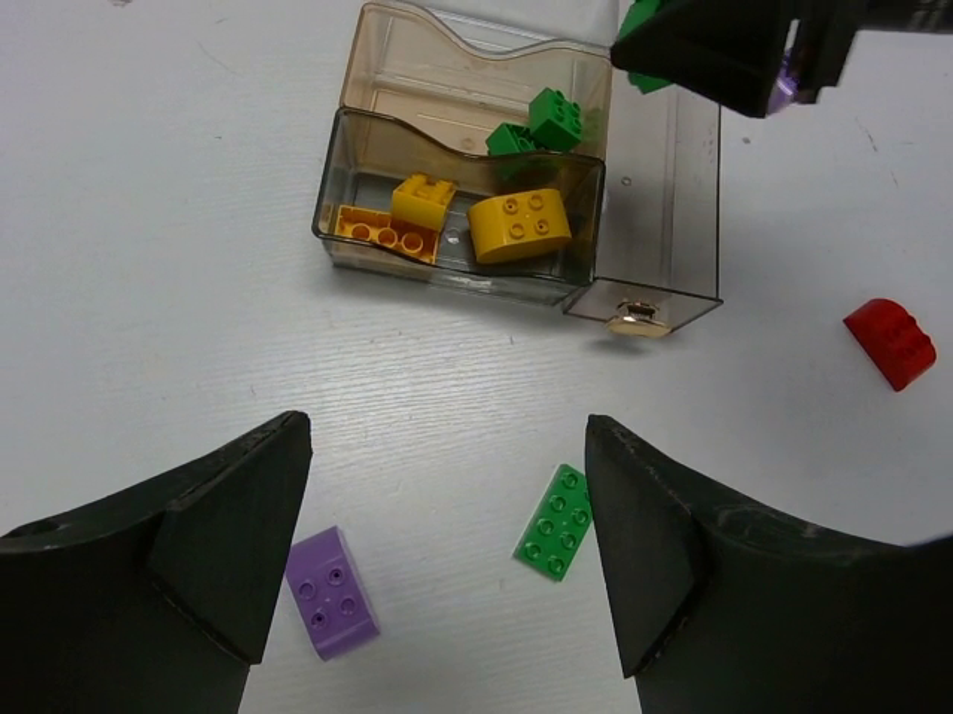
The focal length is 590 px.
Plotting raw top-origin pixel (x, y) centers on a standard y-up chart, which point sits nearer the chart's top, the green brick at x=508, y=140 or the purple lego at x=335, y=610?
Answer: the purple lego
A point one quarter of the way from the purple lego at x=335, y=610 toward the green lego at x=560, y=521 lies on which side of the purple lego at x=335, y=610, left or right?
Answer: right
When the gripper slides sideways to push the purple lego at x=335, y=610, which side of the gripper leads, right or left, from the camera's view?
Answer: left
